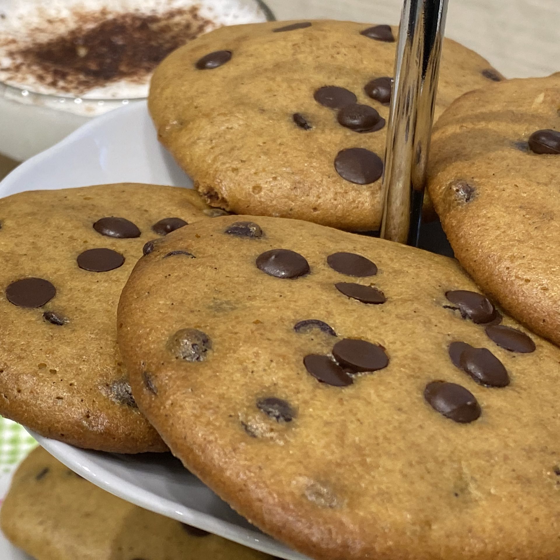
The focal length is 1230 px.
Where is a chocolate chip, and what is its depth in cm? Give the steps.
Pixel: (452, 401)
Opposite edges: (425, 387), (479, 416)
Apparent size = sqrt((479 - 425)^2 + (416 - 387)^2) = 61 px
True size: about 1.1 cm
Depth = focal length * true size / apparent size = 1230 * 1.1 / 61 = 22.2 cm
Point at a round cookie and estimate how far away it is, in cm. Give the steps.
Pixel: (291, 116)
Opposite edges: (157, 128), (500, 77)
Apparent size = sqrt((500 - 157)^2 + (128 - 77)^2) = 347 px
True size: about 7.9 cm
Depth = focal length * true size / apparent size = 1230 * 7.9 / 347 = 28.0 cm
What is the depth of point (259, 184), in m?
0.267
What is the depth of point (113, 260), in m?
0.257
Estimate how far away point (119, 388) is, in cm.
23.8
